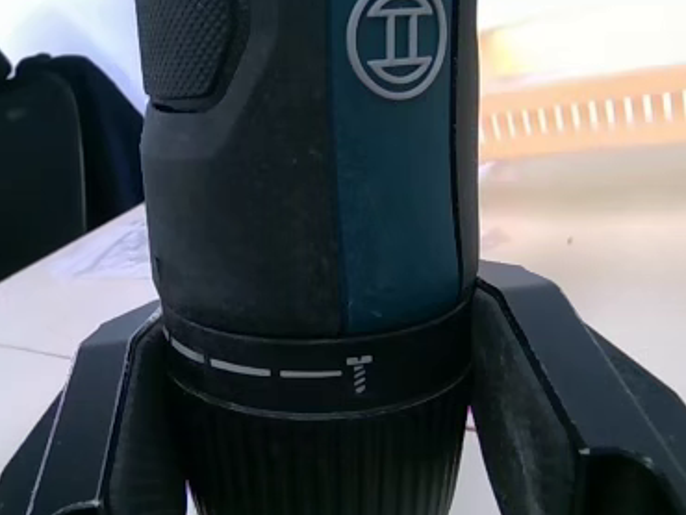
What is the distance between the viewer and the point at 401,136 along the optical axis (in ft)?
0.23

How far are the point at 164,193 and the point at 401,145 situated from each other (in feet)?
0.08

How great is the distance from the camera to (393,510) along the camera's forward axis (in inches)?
3.34

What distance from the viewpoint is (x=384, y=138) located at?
0.232ft

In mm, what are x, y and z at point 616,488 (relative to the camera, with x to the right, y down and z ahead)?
(23, 20, 65)

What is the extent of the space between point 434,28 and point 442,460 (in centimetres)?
4.9

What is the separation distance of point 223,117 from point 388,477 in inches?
1.70

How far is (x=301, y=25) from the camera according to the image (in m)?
0.07

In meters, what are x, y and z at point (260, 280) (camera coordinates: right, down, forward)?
(-0.008, 0.002, 0.072)

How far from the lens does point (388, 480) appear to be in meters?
0.08

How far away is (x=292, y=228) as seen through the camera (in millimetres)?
71

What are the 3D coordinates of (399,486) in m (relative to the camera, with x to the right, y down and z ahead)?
(0.006, 0.026, 0.084)

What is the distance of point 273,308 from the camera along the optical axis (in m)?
0.07

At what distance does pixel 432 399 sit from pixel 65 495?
40 millimetres

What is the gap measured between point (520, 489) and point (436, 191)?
0.101 ft

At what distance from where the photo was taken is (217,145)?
0.229 ft

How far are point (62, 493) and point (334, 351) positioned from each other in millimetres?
29

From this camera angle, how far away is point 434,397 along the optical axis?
0.269 feet
